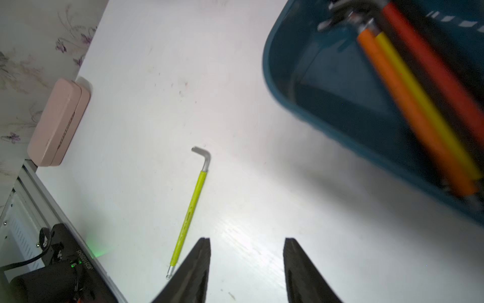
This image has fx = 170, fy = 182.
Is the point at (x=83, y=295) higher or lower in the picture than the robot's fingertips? lower
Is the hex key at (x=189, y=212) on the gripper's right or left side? left
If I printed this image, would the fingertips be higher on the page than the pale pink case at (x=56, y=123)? no
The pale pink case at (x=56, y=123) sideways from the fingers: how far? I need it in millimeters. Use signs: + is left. +352
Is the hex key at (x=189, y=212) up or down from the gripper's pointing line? down
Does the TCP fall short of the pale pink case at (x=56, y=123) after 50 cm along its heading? no
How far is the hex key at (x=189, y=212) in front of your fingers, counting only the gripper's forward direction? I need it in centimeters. 10.2
